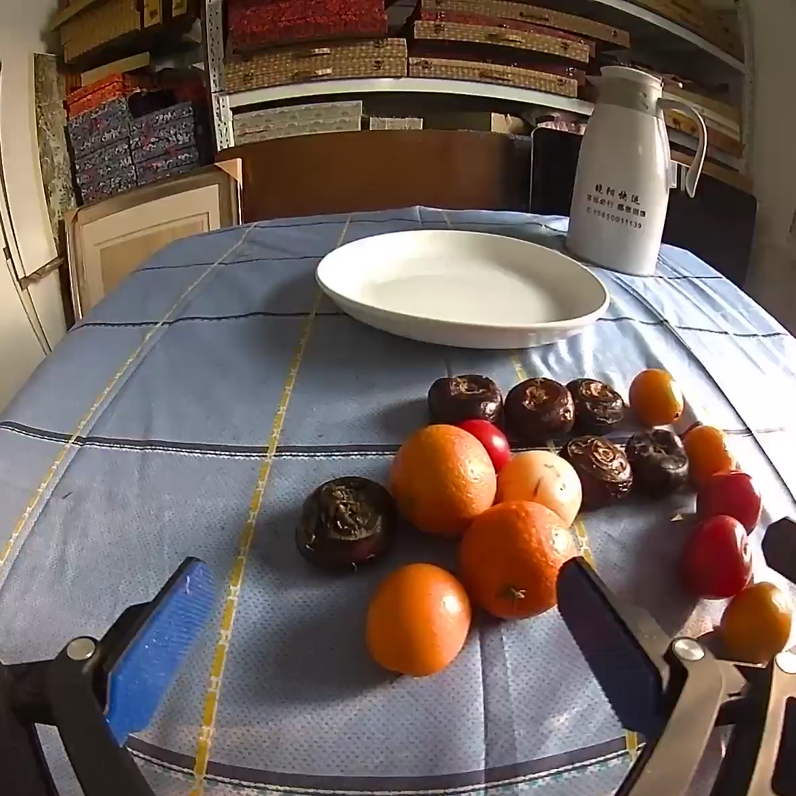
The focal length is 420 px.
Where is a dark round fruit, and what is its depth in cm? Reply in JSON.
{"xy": [346, 526], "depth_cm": 16.1}
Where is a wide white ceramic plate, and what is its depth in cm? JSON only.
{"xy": [458, 288], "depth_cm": 37.6}
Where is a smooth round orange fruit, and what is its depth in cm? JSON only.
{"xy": [417, 612], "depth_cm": 12.6}
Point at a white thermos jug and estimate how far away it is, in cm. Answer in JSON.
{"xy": [624, 179], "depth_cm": 38.1}
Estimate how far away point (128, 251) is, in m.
1.04
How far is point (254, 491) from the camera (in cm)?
20.7
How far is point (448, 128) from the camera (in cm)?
101.5
